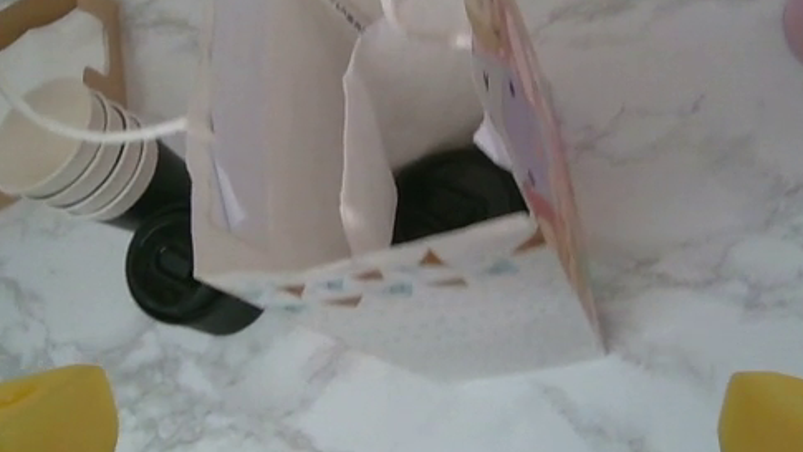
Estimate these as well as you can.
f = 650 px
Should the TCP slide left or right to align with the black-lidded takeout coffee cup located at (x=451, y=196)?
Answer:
Right, I think.
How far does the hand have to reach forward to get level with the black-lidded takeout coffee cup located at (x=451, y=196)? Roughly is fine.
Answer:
Looks like 23 cm.
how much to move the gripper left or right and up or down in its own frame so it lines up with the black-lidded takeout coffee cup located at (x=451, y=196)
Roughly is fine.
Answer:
It's 2 cm to the right and 9 cm down in the gripper's frame.
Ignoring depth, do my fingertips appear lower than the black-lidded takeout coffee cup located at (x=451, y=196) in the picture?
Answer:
Yes.
